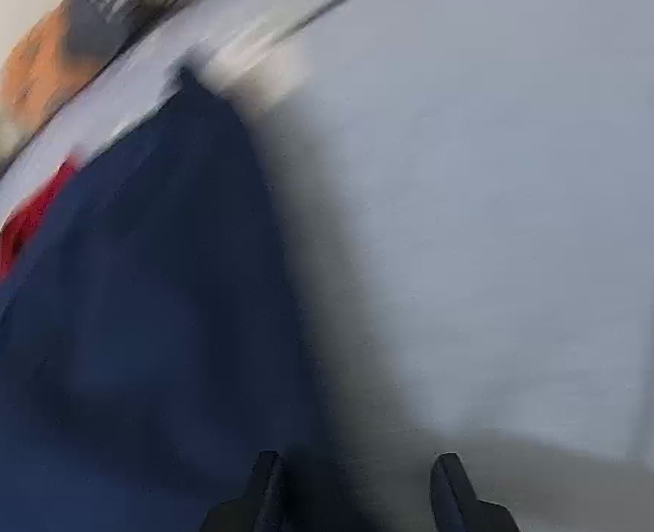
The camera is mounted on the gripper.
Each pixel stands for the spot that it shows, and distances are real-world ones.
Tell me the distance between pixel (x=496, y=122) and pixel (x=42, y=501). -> Estimated: 27.4 centimetres.
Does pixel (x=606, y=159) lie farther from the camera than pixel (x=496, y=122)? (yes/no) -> no
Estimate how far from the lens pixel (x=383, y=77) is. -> Maybe 22.0 centimetres.
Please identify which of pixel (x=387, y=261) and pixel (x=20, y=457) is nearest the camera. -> Going with pixel (x=387, y=261).
